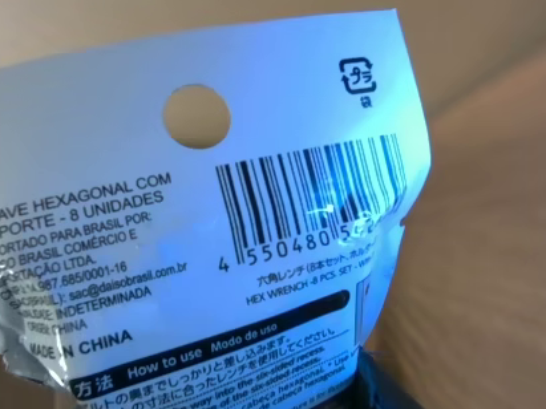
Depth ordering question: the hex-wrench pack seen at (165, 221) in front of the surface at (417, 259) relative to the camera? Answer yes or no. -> Yes
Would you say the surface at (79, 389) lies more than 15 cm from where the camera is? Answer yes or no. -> No
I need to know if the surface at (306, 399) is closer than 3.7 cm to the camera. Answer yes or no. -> No
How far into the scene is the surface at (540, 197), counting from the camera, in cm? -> 26.5 cm
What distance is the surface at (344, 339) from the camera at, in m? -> 0.076 m
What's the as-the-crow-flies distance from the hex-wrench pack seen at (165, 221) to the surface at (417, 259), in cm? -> 46.3 cm
